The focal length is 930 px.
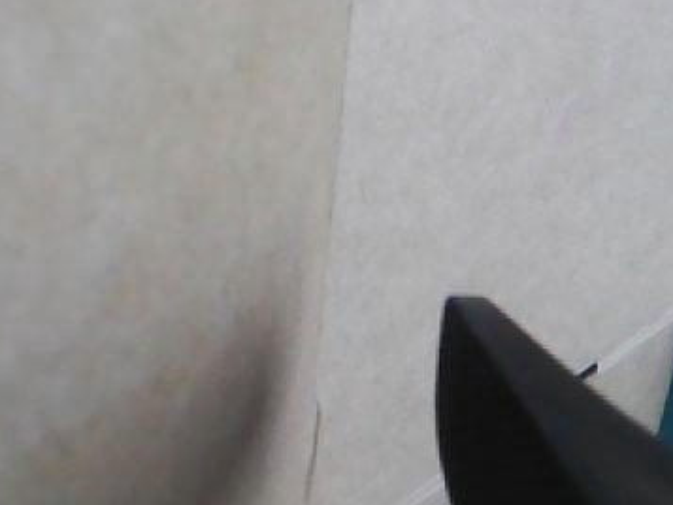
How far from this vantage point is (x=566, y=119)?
0.721 feet

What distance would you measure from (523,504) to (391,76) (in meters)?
0.089

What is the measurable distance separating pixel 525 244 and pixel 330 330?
0.067 m

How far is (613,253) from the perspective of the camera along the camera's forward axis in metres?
0.266

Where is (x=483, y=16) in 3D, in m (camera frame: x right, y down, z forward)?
(0.028, -0.046, 0.179)

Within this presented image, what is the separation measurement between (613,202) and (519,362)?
0.539 feet

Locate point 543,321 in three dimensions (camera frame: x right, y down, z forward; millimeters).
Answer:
(52, 17, 247)

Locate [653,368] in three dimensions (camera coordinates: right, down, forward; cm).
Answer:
(10.1, 3.6, 32.0)

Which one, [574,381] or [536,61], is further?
[536,61]

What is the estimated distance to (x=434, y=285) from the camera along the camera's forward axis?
7.88 inches

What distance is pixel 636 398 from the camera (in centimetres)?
31.7

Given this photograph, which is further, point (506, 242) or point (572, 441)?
point (506, 242)

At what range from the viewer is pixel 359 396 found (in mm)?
193

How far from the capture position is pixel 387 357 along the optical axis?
19.6 centimetres

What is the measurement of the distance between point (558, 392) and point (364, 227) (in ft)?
0.267

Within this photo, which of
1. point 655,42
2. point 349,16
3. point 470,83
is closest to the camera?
point 349,16

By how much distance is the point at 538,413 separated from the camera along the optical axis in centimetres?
9.2

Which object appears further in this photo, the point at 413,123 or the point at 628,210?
the point at 628,210

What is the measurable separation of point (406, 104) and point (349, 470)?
7.7cm

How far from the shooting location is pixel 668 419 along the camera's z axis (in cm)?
34.5

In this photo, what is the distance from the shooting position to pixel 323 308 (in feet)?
0.561

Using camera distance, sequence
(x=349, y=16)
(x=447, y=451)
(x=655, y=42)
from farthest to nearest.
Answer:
(x=655, y=42)
(x=349, y=16)
(x=447, y=451)

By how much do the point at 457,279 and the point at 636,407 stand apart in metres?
0.139
